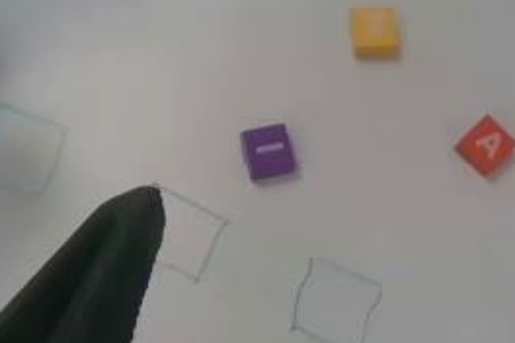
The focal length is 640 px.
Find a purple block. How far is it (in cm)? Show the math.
Location: (266, 143)
Edges: (263, 126), (273, 176)
Size in pixels = sqrt((273 - 263)**2 + (176 - 126)**2) = 51 px
Physical size ~ 3.3 cm
Depth = focal length * physical size / size in pixels = 640 * 3.3 / 51 = 41.4 cm
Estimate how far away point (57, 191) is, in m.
0.40
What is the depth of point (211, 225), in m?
0.41
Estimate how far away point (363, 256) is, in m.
0.42
